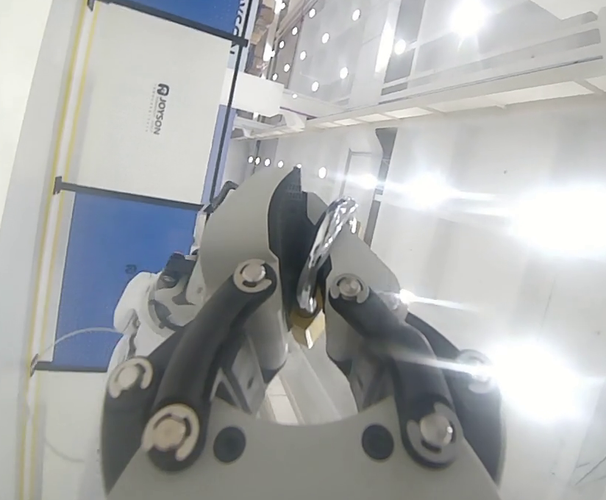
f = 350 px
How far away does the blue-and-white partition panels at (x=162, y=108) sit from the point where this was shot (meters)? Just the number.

2.615

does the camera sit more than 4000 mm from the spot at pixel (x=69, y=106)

no

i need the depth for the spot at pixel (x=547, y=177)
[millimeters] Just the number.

3849

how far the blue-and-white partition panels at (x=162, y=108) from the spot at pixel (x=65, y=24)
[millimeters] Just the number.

787

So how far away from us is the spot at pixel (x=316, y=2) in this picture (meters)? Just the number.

5.405

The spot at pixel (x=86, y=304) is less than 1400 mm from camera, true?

no

